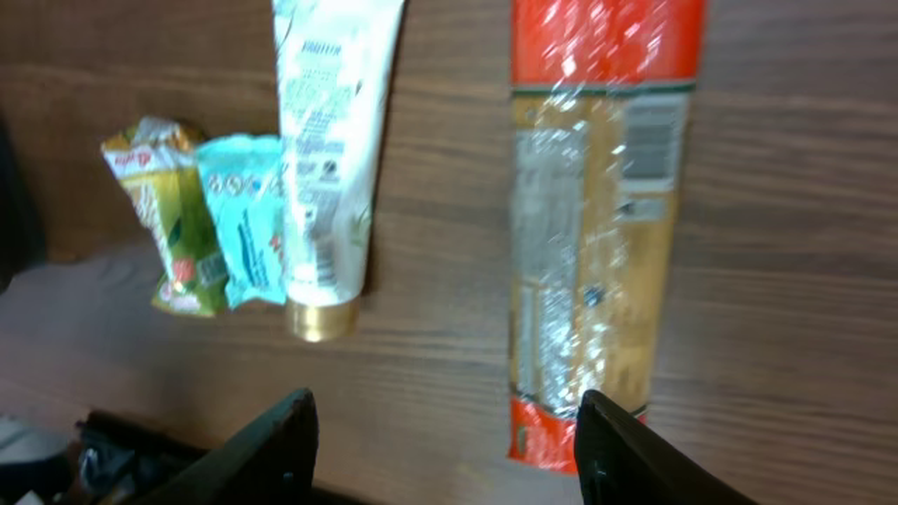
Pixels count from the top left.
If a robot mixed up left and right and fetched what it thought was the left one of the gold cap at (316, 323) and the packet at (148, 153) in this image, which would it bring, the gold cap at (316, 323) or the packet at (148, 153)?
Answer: the gold cap
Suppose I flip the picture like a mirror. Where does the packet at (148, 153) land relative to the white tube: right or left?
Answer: right
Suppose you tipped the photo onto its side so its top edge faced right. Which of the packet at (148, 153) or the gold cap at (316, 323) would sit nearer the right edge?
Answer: the packet
